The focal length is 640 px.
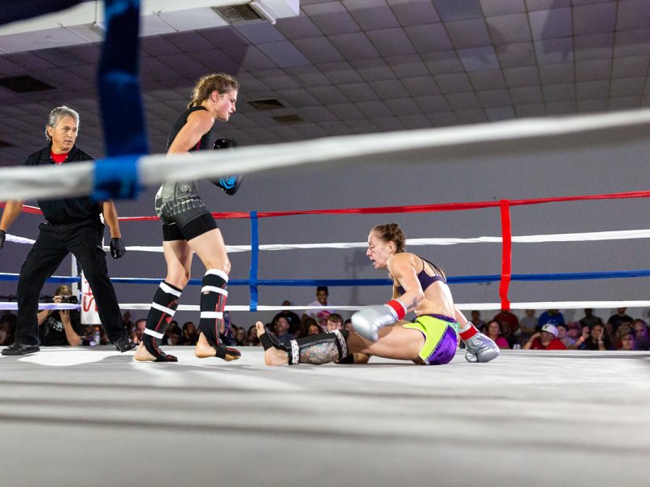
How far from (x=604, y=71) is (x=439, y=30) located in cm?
199

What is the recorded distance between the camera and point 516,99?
23.7ft

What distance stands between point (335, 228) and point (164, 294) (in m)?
6.28

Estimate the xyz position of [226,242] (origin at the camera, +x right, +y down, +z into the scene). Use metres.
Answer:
(-1.39, -0.02, 8.92)

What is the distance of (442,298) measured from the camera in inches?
89.8

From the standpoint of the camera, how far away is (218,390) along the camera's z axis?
142 cm

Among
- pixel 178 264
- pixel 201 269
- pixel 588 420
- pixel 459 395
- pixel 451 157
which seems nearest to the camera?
pixel 451 157

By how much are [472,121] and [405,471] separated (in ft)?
25.0

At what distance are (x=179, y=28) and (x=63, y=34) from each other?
0.98 meters

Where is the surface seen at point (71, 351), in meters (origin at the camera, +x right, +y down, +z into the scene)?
(-1.29, 0.55, 3.20)

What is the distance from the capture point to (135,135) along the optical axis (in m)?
0.74

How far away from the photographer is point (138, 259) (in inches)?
373

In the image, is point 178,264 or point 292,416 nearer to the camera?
point 292,416

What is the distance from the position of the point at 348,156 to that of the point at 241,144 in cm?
818

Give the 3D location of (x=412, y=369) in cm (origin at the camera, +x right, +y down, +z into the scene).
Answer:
(27, 39, 199)

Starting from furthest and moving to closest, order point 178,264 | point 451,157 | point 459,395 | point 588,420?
point 178,264 → point 459,395 → point 588,420 → point 451,157

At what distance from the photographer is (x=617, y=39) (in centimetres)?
571

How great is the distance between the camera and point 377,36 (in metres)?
5.73

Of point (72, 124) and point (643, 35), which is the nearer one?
point (72, 124)

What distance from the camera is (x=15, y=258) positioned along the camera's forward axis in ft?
33.2

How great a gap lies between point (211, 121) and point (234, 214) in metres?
1.59

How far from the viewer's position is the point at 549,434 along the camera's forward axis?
933 millimetres

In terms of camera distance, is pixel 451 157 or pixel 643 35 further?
pixel 643 35
